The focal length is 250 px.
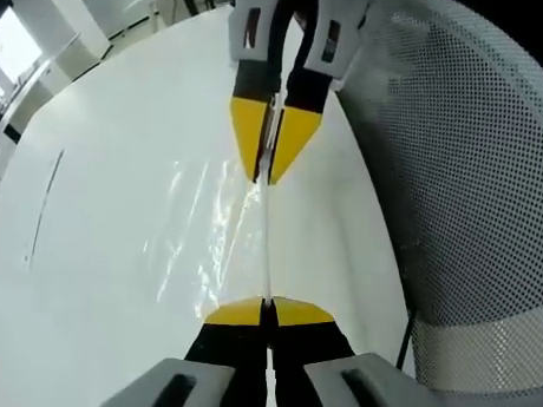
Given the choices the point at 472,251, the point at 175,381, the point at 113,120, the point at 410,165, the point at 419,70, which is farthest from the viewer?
the point at 113,120

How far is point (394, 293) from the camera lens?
0.616ft

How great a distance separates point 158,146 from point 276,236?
22.7 cm

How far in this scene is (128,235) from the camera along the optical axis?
278mm

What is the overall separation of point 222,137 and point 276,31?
0.20 metres

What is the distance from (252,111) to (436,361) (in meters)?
0.26

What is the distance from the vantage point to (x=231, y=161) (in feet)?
0.95

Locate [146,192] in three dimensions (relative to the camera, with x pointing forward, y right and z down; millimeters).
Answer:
(301, -164, -12)

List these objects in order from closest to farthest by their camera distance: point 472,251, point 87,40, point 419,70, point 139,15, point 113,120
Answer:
point 472,251 < point 419,70 < point 113,120 < point 87,40 < point 139,15

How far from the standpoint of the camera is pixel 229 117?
324mm

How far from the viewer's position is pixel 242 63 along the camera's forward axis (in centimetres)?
12.5

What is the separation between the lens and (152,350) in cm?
20.8

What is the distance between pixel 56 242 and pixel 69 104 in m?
0.56

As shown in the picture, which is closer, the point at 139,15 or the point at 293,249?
the point at 293,249

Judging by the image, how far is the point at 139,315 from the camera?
0.749 ft

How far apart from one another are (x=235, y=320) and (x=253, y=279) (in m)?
0.14

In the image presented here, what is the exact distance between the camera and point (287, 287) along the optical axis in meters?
0.21

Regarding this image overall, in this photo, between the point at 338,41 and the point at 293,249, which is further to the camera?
the point at 293,249

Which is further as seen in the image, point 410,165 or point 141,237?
point 141,237

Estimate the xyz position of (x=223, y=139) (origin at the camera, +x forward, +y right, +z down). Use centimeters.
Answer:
(30.8, -6.1, -8.1)

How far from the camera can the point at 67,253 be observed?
0.29 m

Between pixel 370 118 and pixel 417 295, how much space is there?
19.6 centimetres

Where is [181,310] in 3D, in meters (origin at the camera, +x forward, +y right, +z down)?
(0.223, -0.089, 0.110)
